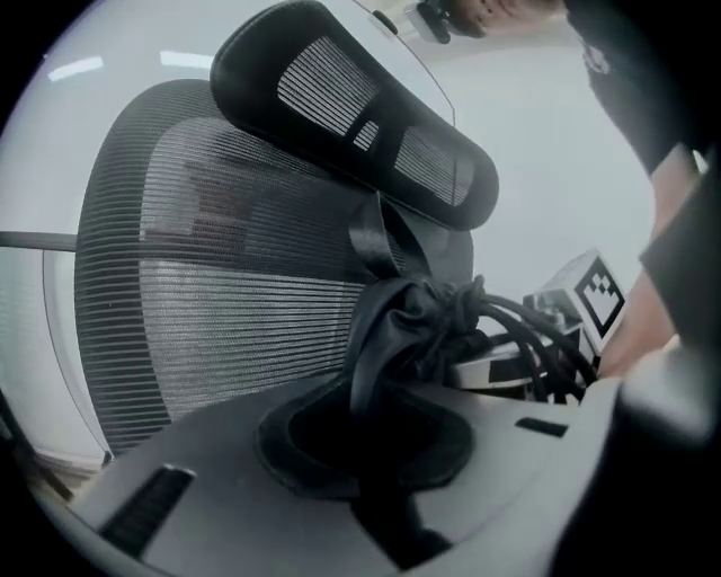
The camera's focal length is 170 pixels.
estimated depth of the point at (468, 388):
12.0 cm
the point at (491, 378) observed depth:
10.7 cm
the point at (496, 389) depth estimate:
10.7 cm
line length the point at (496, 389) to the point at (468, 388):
2.4 cm
